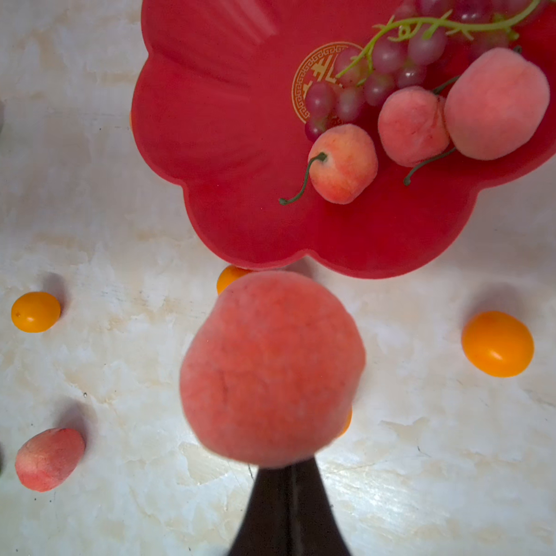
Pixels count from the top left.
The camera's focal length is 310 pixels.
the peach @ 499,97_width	4.0 cm.
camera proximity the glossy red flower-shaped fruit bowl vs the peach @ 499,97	The peach.
